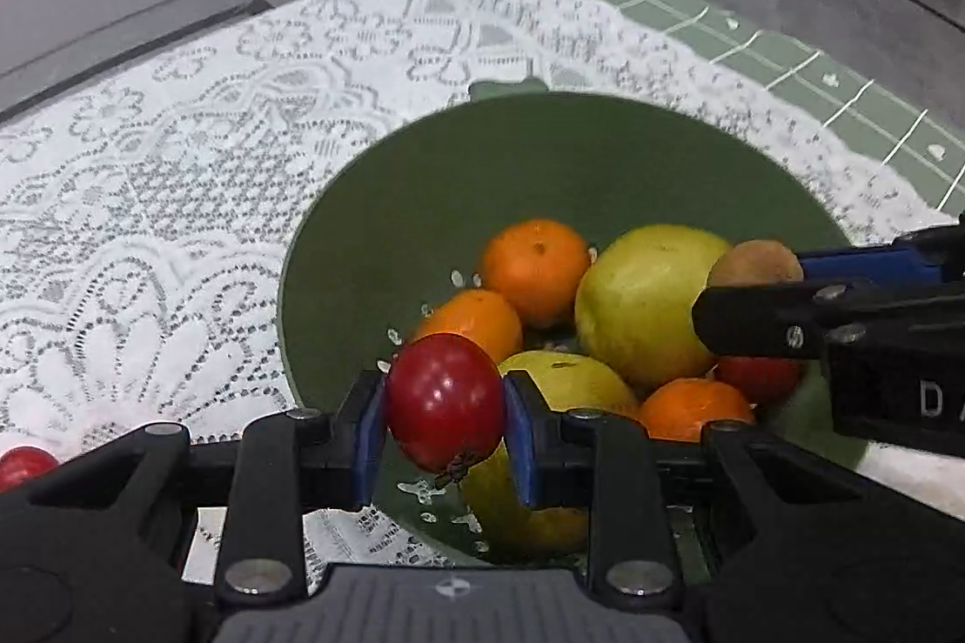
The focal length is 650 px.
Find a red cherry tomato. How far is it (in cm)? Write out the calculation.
Location: (445, 399)
Endpoints: (443, 472), (447, 334)
Size in the image = sqrt((447 - 443)^2 + (472 - 334)^2) = 138 px
Actual size: about 3.1 cm
Depth = focal length * actual size / size in the image = 650 * 3.1 / 138 = 14.6 cm
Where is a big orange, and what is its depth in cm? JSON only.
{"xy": [537, 262], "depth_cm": 25.8}
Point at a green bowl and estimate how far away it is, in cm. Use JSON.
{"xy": [397, 231], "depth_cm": 25.7}
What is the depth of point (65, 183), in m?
0.366
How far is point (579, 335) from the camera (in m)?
0.246
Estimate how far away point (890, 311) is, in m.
0.093
